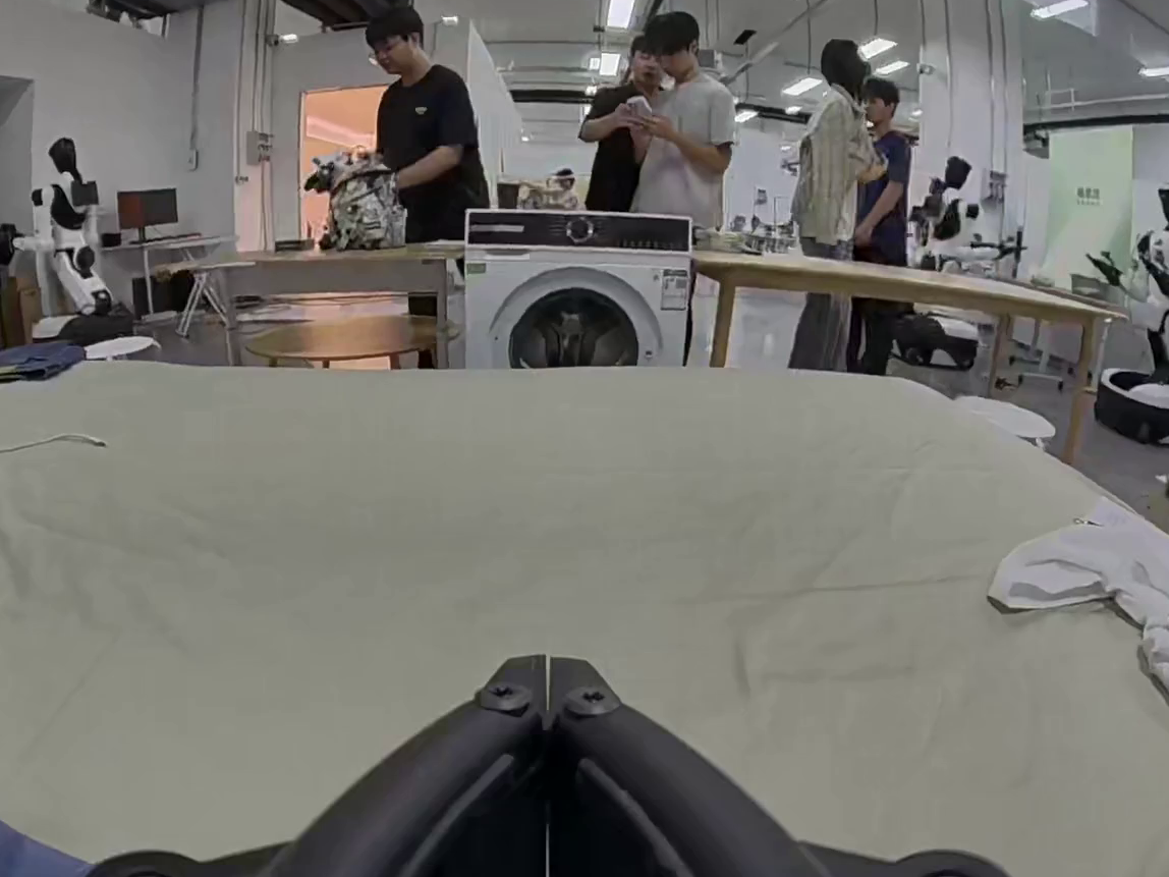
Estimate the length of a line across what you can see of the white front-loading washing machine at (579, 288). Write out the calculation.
Real size ~ 58.1 cm
Edges: (464, 288), (688, 288)
Size in the image = 688 - 464 = 224 px
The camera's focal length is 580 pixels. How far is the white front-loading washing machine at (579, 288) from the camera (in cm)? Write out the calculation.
Depth = focal length * real size / size in the image = 580 * 58.1 / 224 = 150.4 cm
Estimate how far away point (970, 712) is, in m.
0.262
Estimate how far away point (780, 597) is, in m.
0.394
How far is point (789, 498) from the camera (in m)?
0.542
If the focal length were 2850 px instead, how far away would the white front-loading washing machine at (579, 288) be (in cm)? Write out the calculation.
Depth = focal length * real size / size in the image = 2850 * 58.1 / 224 = 739.2 cm
